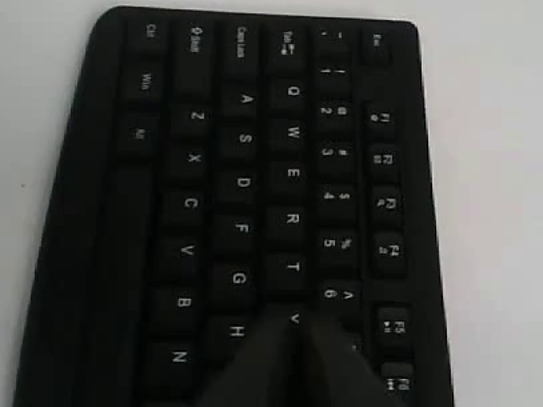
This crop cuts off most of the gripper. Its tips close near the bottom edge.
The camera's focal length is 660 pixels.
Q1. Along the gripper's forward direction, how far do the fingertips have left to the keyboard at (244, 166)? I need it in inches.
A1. 5.5 inches

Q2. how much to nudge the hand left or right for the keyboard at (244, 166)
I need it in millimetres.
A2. left 16 millimetres

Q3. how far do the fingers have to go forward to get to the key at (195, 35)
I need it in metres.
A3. 0.178 metres

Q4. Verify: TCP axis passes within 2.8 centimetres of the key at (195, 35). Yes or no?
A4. no

